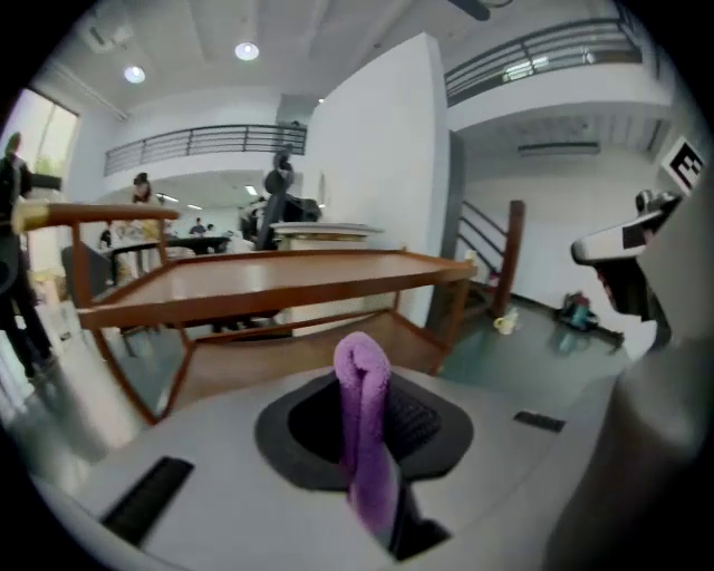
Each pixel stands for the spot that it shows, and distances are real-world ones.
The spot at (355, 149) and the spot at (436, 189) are 0.98 m apart.
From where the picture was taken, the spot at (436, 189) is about 0.62 m away.
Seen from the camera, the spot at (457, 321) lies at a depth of 0.40 m.
